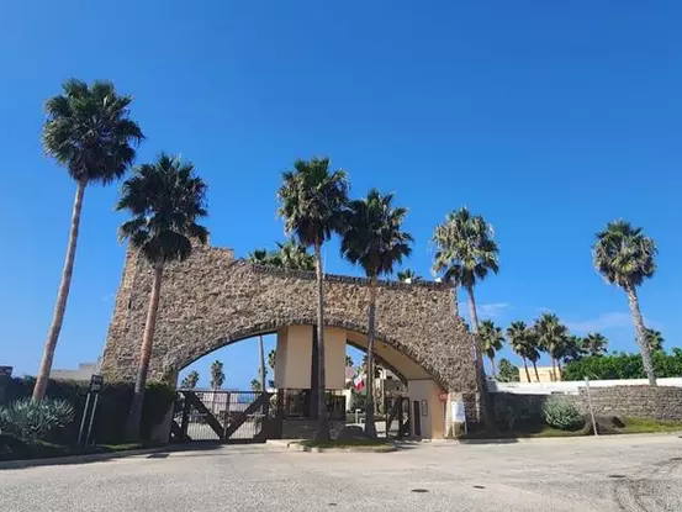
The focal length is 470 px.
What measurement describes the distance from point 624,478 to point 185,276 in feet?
73.3

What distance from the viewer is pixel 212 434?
99.7 ft

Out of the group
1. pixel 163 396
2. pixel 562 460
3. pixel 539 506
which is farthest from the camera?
pixel 163 396

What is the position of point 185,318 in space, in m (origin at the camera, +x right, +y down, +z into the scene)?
(-8.50, 3.45, 25.84)

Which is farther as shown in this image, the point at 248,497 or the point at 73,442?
the point at 73,442

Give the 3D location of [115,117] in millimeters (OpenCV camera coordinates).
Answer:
(-10300, -6300, 21607)

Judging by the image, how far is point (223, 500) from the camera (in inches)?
324

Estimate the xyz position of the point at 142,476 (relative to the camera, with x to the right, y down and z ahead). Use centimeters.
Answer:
(-473, 526, 1126)

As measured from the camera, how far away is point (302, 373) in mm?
28722

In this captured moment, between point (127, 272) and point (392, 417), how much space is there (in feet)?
69.7

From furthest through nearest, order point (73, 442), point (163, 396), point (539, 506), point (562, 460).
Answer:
point (163, 396)
point (73, 442)
point (562, 460)
point (539, 506)

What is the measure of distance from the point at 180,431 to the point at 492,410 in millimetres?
19285

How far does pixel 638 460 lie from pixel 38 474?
1715cm

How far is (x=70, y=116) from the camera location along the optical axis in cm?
2083

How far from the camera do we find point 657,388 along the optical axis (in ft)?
105

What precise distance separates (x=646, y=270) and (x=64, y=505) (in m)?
41.0

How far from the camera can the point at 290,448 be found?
69.9 feet

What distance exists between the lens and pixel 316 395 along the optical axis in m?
28.5

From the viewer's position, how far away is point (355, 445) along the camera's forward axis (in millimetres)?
20069

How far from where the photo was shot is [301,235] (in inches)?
942

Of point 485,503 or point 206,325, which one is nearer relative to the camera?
point 485,503

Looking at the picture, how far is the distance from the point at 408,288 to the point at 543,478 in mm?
20581

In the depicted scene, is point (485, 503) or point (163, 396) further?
point (163, 396)
